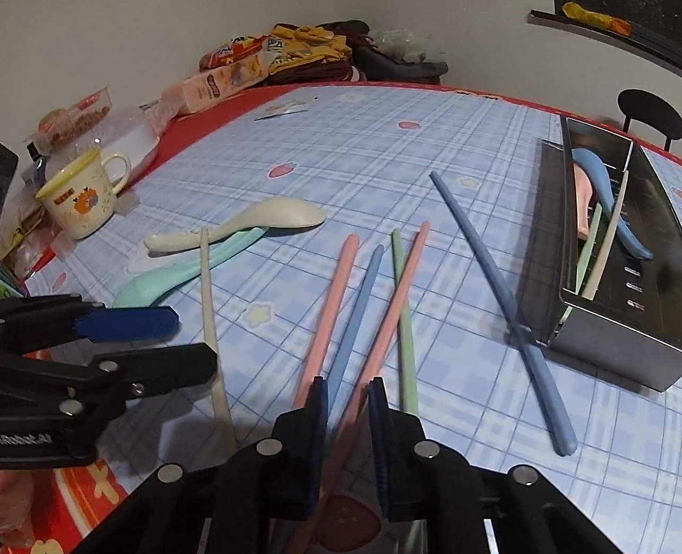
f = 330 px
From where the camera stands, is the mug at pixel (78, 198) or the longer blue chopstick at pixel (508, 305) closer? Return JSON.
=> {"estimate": "longer blue chopstick"}
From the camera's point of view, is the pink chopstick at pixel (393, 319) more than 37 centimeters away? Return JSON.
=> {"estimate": false}
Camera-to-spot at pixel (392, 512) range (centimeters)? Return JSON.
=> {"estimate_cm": 6.1}
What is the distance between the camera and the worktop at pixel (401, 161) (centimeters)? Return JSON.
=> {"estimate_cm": 28.2}
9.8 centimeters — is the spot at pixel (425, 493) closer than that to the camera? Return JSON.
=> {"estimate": true}
